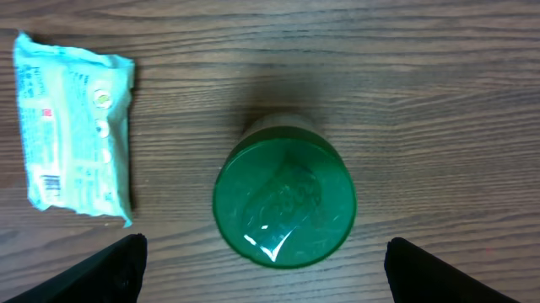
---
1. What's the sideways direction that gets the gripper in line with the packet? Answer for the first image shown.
left
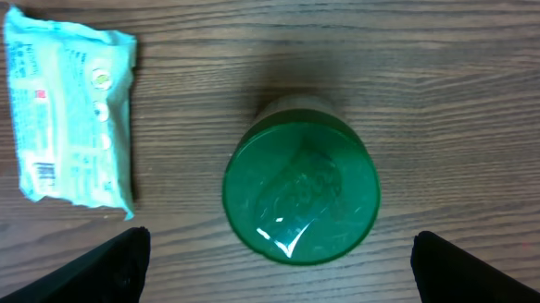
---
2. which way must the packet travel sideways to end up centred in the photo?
right
